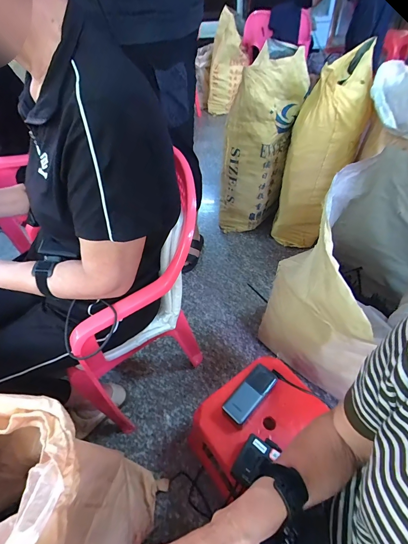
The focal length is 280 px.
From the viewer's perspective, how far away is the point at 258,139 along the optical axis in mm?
1083

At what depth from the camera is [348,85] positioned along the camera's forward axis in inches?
35.98

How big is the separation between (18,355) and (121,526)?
43.3 cm

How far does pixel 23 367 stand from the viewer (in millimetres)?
559

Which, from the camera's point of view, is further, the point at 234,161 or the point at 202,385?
the point at 234,161

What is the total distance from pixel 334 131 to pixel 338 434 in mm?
893

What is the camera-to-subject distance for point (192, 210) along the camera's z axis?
592 millimetres

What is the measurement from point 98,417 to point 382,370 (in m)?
0.805

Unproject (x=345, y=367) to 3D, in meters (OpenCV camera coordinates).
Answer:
(0.328, 0.222, 0.660)

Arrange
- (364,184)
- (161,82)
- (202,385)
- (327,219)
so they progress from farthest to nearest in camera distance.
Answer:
(202,385) → (161,82) → (364,184) → (327,219)

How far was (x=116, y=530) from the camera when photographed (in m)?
0.596

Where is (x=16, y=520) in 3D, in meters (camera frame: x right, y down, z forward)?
(-0.185, 0.244, 0.280)

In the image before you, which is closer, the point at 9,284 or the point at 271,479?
the point at 271,479

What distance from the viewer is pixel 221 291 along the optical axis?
3.828ft

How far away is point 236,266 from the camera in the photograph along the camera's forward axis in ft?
4.103

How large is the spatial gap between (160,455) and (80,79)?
2.858 ft

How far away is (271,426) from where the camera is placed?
0.590m

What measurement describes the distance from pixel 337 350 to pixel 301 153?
69.9cm

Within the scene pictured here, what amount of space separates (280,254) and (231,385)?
77.8 centimetres

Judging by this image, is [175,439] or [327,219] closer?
[327,219]

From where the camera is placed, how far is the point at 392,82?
924 mm

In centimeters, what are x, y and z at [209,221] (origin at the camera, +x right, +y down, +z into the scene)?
(2.6, -26.2, 148.0)

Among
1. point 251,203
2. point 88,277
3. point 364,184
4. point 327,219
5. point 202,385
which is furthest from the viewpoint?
point 251,203
